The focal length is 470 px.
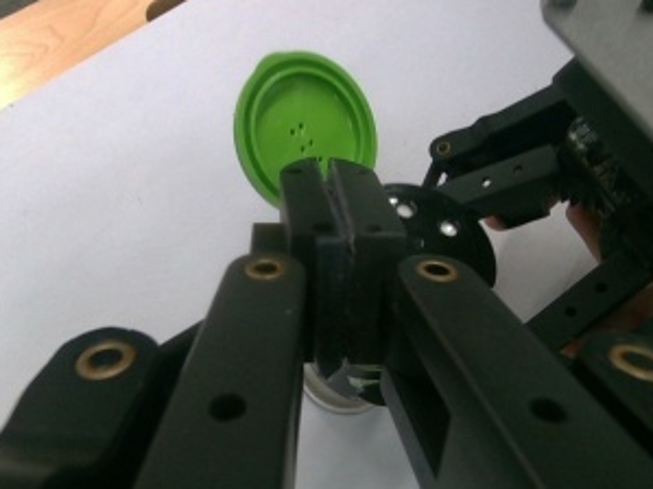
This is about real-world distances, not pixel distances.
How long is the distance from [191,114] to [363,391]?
0.184 m

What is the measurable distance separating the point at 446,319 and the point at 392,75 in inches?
10.54

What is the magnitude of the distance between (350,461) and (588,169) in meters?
0.133

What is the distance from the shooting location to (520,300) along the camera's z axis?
0.235 meters

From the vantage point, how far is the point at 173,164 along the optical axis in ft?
0.799

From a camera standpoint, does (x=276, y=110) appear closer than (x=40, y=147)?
Yes

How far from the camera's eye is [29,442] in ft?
0.156

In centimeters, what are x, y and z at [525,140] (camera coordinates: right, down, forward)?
(6.5, -3.4, 15.9)

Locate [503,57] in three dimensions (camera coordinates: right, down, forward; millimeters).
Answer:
(121, -129, 334)

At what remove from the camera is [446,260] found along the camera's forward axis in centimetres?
8.4

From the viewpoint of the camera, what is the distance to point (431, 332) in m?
0.067

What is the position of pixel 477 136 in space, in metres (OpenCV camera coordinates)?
(0.050, -0.036, 0.161)

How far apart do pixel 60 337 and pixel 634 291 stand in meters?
0.204

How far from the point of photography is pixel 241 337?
0.206ft

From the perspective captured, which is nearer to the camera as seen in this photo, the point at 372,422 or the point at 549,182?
the point at 549,182

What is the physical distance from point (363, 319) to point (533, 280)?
7.09 inches

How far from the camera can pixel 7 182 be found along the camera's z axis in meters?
0.222

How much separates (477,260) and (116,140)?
203 mm

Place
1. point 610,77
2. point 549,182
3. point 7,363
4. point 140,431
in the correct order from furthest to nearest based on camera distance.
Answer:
point 7,363
point 549,182
point 610,77
point 140,431

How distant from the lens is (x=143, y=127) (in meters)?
0.252

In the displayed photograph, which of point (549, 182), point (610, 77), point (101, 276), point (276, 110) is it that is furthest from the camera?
point (101, 276)

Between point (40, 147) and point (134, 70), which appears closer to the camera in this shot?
point (40, 147)

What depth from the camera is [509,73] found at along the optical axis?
32.6 cm
